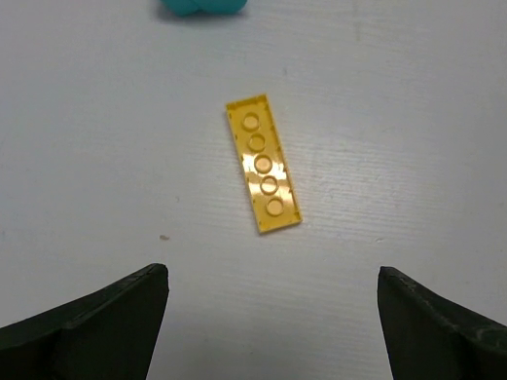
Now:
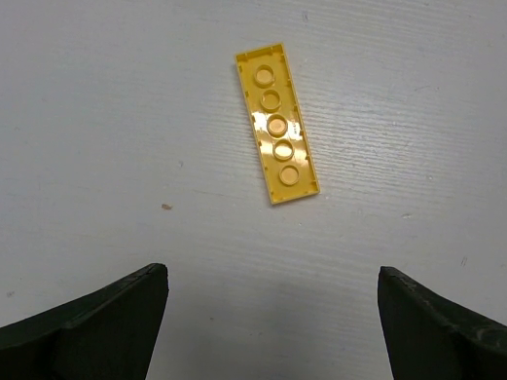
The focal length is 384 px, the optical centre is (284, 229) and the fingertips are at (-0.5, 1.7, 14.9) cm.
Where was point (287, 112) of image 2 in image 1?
[272, 152]
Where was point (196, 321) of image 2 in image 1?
[191, 341]
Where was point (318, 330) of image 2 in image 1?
[306, 348]
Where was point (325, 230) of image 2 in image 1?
[308, 255]
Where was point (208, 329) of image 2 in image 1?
[203, 349]
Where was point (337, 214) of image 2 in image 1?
[318, 241]
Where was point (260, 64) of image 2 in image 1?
[247, 112]
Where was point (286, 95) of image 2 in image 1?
[270, 137]
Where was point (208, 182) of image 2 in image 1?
[202, 215]
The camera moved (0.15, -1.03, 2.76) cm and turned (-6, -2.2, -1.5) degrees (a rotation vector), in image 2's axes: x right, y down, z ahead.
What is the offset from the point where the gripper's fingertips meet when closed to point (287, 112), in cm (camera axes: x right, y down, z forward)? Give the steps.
Same point in image 1: (272, 152)
Lens distortion: small
With the camera's turn undone = (272, 152) rotated by (6, 2.2, 1.5) degrees = (289, 109)
Parallax in y = 109 − 112 = -3 px, too small to triangulate
Depth ≈ 23.9 cm
Right of the camera = (x − centre x) × depth ÷ focal length = (287 − 284) × 23.9 ÷ 384 = 0.2 cm
Down from the camera = (y − centre y) × depth ÷ focal length = (112 − 229) × 23.9 ÷ 384 = -7.3 cm
From the fingertips = (right, down, depth) − fingertips = (0.2, -7.3, 23.9) − (-0.5, 1.7, 14.9) = (0.7, -9.0, 9.0) cm
Would the fingertips close on that exact spot? no
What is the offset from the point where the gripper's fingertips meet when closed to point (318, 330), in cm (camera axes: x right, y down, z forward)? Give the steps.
Same point in image 1: (306, 348)
Lens distortion: small
With the camera's turn undone = (306, 348) rotated by (6, 2.2, 1.5) degrees = (318, 306)
Parallax in y = 306 − 330 = -24 px
Pixels from centre = 306 − 229 = 77 px
Depth = (focal length × move down − pixels from centre × move ahead) ÷ parallax = (384 × (-1.03) − 77 × 2.76) ÷ (-24) = (-395.52 − 212.52) ÷ (-24) = -608.04 ÷ (-24) = 25.3 cm
Right of the camera = (x − centre x) × depth ÷ focal length = (318 − 284) × 25.3 ÷ 384 = 2.2 cm
Down from the camera = (y − centre y) × depth ÷ focal length = (330 − 229) × 25.3 ÷ 384 = 6.7 cm
From the fingertips = (right, down, depth) − fingertips = (2.2, 6.7, 25.3) − (-0.5, 1.7, 14.9) = (2.7, 5.0, 10.4) cm
Would the fingertips close on that exact spot? no
